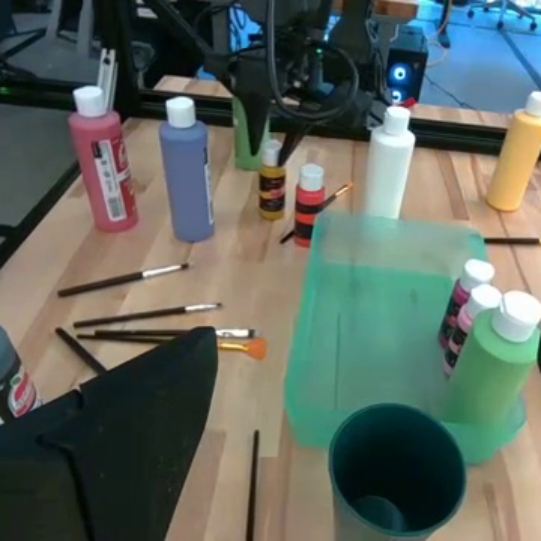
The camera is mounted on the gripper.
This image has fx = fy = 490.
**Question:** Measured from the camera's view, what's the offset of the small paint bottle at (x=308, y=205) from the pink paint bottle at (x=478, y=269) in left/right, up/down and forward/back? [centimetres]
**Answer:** 16.0 centimeters left / 7.3 centimeters up / 12.3 centimeters forward.

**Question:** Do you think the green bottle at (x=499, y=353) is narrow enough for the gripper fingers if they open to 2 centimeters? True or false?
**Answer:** False.

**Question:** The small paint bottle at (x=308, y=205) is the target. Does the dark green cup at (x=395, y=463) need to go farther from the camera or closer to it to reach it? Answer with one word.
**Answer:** Farther.

